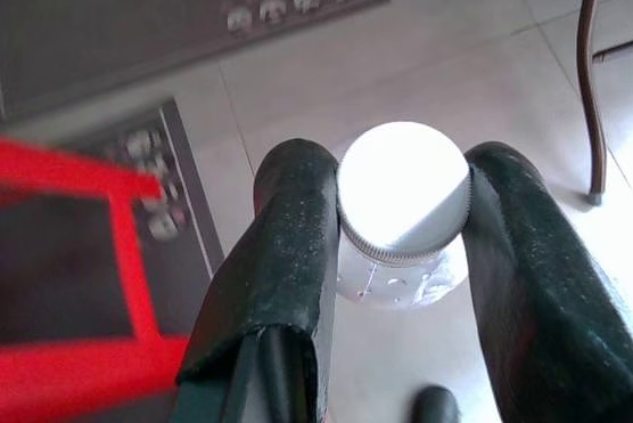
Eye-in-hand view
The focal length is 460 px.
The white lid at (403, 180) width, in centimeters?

2.6 cm

